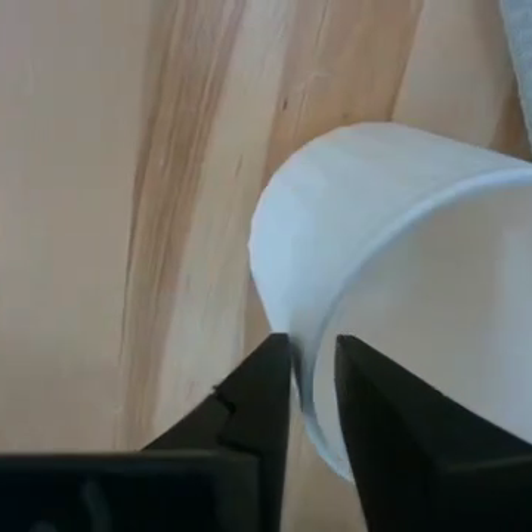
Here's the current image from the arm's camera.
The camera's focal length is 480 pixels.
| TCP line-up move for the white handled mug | 2.1 in right, 0.2 in up |
